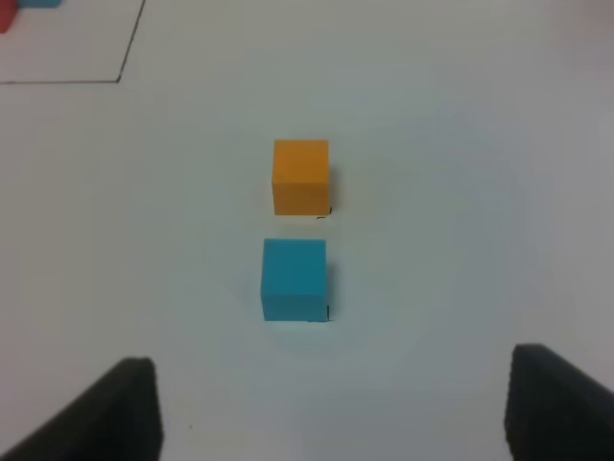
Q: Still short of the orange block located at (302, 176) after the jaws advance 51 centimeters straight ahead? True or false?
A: False.
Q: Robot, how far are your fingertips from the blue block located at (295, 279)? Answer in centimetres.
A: About 24.8 centimeters.
